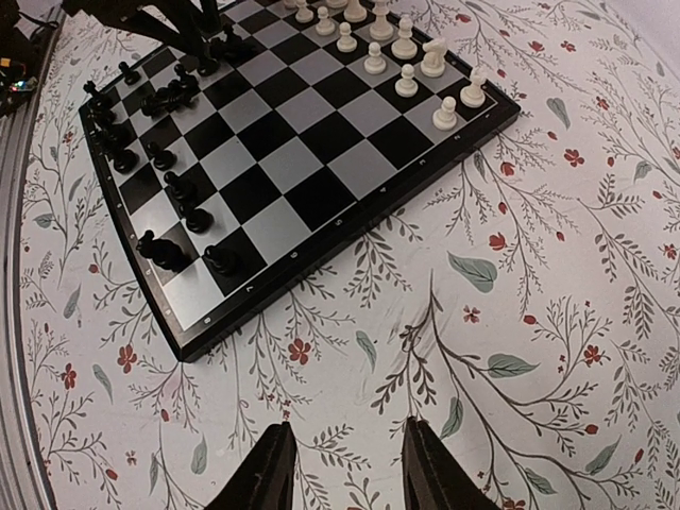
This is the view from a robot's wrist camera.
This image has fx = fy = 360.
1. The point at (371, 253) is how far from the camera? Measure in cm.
21.8 cm or so.
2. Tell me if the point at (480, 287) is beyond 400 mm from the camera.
no
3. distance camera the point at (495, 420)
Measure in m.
Its depth is about 0.180 m.
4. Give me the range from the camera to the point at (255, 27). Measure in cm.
I'd say 27.6 cm.
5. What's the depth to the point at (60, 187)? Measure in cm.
Approximately 26.6 cm.
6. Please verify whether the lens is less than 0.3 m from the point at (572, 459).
yes
